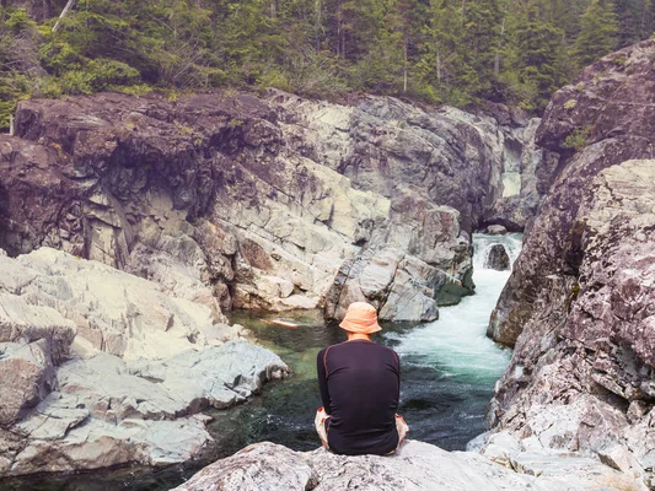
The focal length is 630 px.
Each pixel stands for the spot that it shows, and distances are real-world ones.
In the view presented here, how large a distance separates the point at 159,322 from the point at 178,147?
12344 millimetres

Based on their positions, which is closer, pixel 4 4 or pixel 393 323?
pixel 393 323

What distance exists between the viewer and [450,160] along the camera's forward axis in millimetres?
41702

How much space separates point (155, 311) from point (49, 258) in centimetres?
435

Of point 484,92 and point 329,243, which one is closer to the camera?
point 329,243

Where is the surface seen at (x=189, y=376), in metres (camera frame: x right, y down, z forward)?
(-3.90, 3.71, 18.01)

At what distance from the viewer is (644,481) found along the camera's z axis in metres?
7.36

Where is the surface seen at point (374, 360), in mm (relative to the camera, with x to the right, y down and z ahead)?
(419, 1030, 5652)

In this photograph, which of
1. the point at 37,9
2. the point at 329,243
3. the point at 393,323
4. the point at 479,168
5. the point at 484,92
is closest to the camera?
the point at 393,323

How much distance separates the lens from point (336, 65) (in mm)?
45310

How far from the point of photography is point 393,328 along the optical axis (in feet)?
85.6

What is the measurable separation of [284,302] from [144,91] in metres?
14.7

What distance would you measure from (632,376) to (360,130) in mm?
32201

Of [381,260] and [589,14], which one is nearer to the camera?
[381,260]

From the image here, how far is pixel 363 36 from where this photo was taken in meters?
49.5

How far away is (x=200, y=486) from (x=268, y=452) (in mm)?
707

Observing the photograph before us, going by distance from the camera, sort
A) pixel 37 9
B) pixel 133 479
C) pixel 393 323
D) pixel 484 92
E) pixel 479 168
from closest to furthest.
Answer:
pixel 133 479
pixel 393 323
pixel 37 9
pixel 479 168
pixel 484 92

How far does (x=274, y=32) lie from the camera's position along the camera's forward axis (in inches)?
1815

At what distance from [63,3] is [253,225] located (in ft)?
62.9

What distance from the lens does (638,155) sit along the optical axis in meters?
29.6

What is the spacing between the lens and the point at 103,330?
1876 cm

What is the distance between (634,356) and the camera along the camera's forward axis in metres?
9.51

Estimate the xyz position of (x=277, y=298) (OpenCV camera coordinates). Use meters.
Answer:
(-2.30, 2.44, 28.87)
